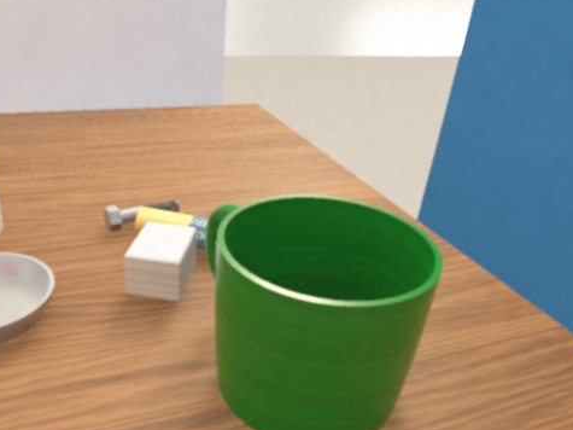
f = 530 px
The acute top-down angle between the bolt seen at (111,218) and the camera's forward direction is 52°.
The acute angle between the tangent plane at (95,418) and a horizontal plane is 0°.
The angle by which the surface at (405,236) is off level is 90°.
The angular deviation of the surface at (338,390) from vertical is 2°.
